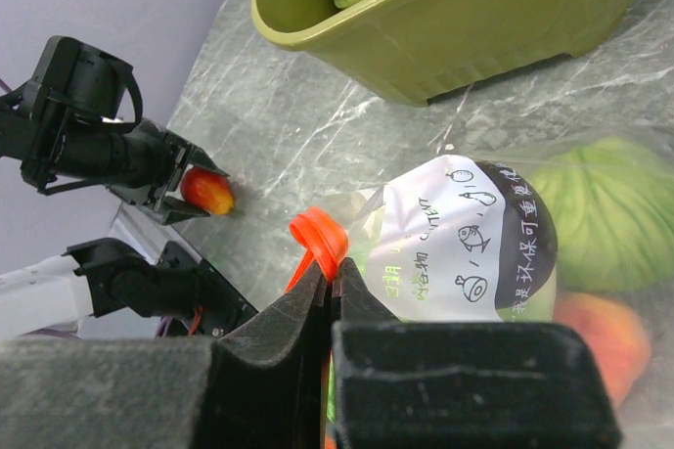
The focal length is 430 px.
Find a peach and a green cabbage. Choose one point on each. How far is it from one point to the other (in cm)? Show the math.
Peach: at (601, 319), depth ≈ 24.8 cm
Green cabbage: at (621, 199), depth ≈ 24.7 cm
Difference across the image ≈ 7.2 cm
Depth difference = 24.8 − 24.7 = 0.1 cm
Distance = √(difference across the image² + depth difference²) = √(7.2² + 0.1²) = 7.2 cm
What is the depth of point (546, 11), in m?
0.277
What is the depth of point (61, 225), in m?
0.695
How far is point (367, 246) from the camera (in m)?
0.157
